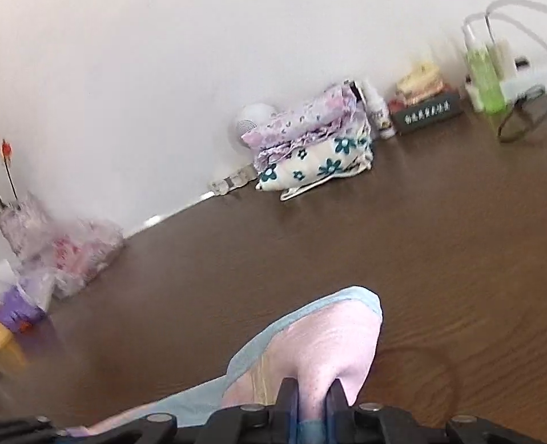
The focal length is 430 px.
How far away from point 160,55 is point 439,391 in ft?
2.493

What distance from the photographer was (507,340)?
0.193m

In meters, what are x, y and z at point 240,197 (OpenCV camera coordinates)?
(-0.056, -0.042, 0.727)

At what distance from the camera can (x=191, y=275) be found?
516 mm

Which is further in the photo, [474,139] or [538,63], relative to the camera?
[538,63]

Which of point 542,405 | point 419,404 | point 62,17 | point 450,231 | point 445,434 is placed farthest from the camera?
point 62,17

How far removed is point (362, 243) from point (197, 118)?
0.535 metres

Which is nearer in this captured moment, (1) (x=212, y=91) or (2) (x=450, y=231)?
(2) (x=450, y=231)

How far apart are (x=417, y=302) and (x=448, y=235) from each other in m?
0.078

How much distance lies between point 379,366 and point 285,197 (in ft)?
1.235

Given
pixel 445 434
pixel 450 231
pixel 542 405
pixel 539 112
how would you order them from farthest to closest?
pixel 539 112
pixel 450 231
pixel 542 405
pixel 445 434

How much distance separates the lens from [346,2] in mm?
634

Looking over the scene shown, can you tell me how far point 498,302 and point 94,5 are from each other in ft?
2.854

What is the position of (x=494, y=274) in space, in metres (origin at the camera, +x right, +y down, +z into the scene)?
(0.140, 0.030, 0.244)

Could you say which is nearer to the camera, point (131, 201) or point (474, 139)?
point (474, 139)

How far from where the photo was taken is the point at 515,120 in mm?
454

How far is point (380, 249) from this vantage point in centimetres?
34.4

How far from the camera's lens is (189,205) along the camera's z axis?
889 mm

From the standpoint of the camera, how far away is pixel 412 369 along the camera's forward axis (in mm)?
212

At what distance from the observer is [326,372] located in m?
0.141

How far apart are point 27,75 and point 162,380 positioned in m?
0.862

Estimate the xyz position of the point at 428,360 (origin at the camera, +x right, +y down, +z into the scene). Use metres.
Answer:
(0.084, 0.074, 0.212)

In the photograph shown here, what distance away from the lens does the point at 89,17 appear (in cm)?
75.0
